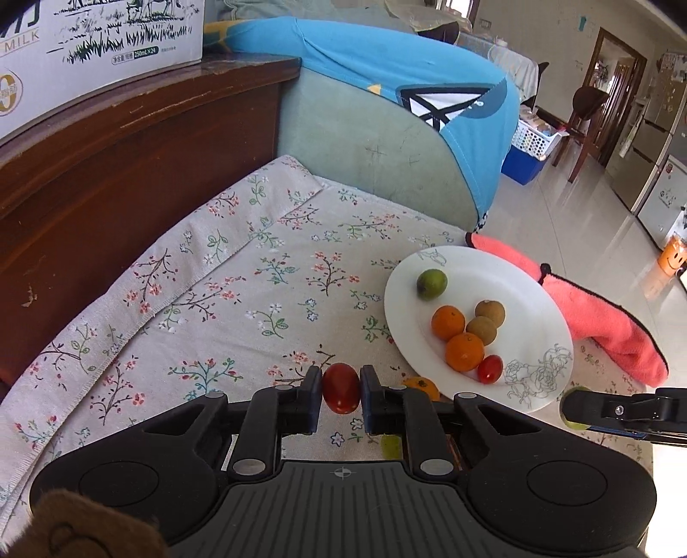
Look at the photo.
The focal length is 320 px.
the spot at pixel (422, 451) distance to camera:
7 centimeters
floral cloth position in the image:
(241, 301)
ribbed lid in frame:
N
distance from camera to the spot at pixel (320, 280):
31 centimeters
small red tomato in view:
Y
